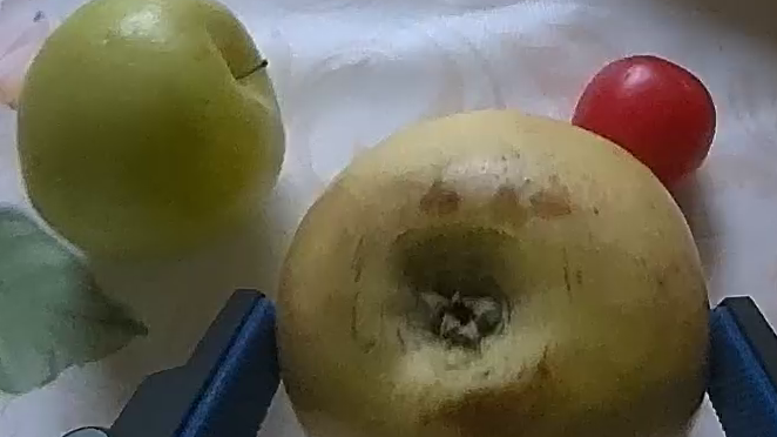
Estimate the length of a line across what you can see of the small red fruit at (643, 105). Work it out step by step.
Real size ≈ 2.8 cm
Endpoints: (596, 74), (707, 148)
Size in the image = √((707 − 596)² + (148 − 74)²) = 133 px
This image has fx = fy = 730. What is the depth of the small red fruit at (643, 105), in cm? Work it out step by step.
Depth = focal length × real size / size in the image = 730 × 2.8 / 133 = 15.4 cm
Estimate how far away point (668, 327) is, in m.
0.094
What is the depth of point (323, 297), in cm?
9.2
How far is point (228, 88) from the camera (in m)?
0.122
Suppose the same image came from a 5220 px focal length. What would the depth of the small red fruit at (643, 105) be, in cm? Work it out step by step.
Depth = focal length × real size / size in the image = 5220 × 2.8 / 133 = 109.9 cm
